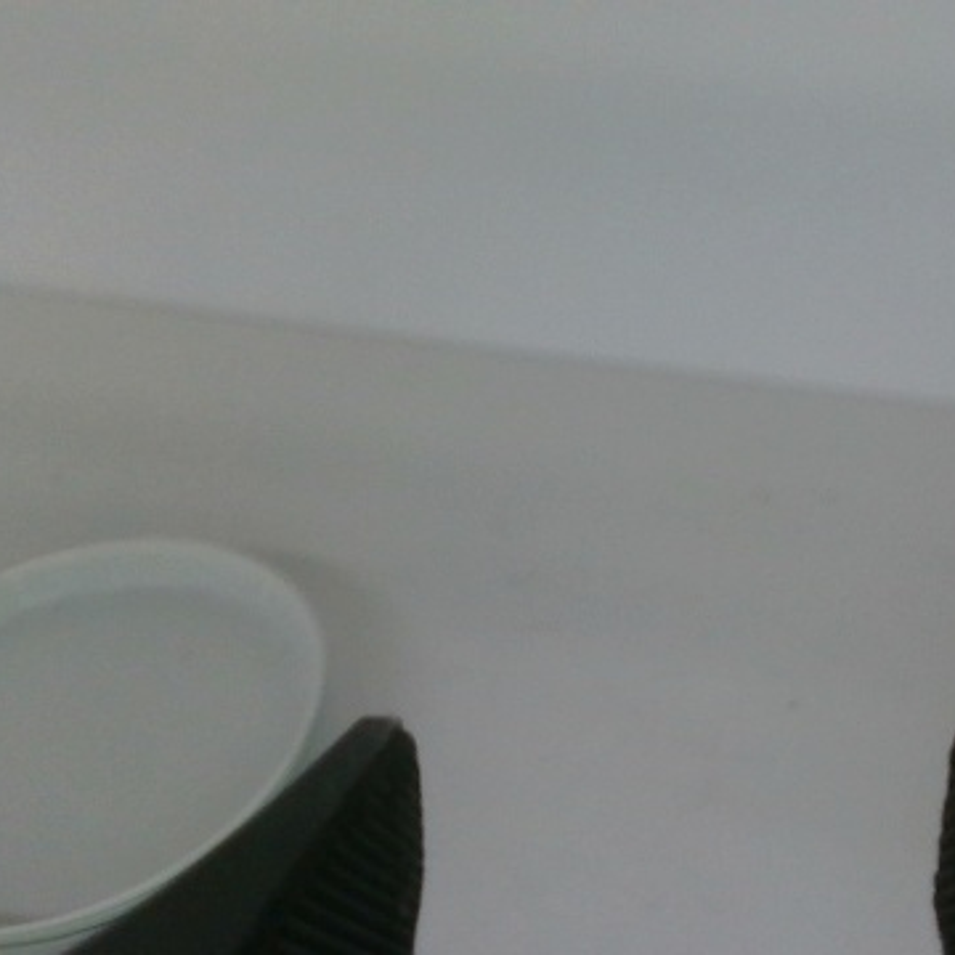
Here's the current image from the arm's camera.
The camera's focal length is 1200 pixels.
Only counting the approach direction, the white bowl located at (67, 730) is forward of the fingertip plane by 12.5 inches.
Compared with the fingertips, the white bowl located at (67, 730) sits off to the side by 9.0 inches left.
